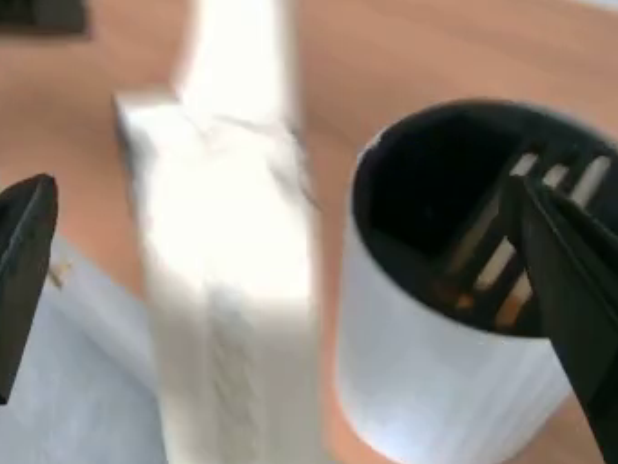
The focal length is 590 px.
<question>which of the surface at (x=46, y=397) and the surface at (x=415, y=319) does the camera see from farther away</question>
<answer>surface at (x=46, y=397)</answer>
<question>Can you tell how far the holder seen at (x=459, y=388) is from the camera? Report lengths in centimetres.</question>
<answer>29.8</answer>
<question>Any idea how far the surface at (x=399, y=290) is from the surface at (x=452, y=394)? Report lengths in centimetres.</question>
<answer>6.8</answer>
<question>Where along the depth axis is the surface at (x=399, y=290), counting from the camera? Report lengths in centimetres.</question>
<answer>27.8</answer>
